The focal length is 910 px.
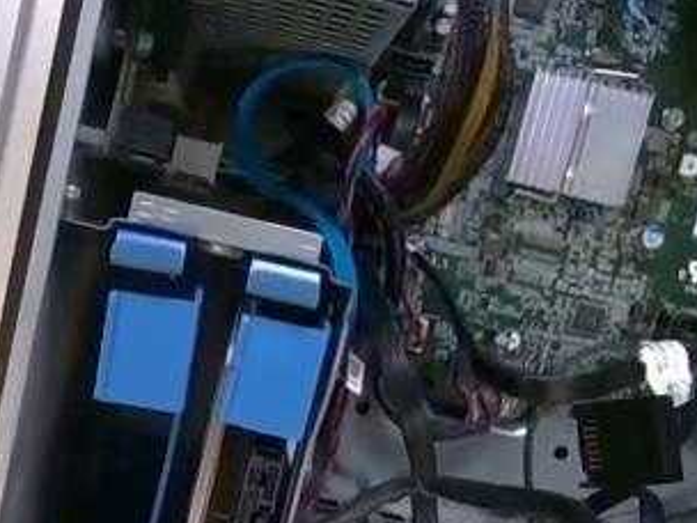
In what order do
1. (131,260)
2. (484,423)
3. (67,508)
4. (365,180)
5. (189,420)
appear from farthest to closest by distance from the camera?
(484,423)
(67,508)
(365,180)
(189,420)
(131,260)

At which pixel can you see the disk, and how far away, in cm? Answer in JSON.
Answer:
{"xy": [276, 365], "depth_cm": 20.7}

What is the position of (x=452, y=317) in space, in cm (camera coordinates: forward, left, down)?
(34.7, -3.8, 2.2)

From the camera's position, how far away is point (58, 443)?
10.52 inches

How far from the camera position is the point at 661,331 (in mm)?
358

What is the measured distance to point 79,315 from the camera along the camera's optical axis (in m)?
0.23

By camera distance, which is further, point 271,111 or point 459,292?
point 459,292

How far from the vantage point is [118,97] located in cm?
21.4

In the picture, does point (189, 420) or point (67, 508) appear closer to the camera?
point (189, 420)

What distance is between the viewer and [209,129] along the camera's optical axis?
0.872 ft

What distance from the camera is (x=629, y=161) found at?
1.138ft

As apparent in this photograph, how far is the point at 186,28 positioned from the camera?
0.24 meters

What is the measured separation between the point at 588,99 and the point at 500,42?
89 mm

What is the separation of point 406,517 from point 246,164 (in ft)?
0.53

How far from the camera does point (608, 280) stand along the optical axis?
357 mm

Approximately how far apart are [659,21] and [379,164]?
0.414 feet

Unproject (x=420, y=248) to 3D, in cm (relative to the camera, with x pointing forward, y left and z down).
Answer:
(34.8, -2.6, -0.4)

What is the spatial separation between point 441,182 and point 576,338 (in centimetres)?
11.1
